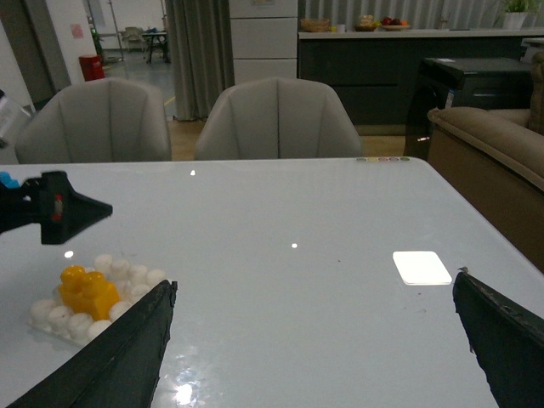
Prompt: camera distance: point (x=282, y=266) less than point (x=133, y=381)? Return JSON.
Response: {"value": false}

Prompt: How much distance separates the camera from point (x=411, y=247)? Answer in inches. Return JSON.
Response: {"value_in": 22.1}

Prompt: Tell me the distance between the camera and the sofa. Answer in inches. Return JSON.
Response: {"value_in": 49.9}

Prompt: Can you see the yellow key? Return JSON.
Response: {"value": false}

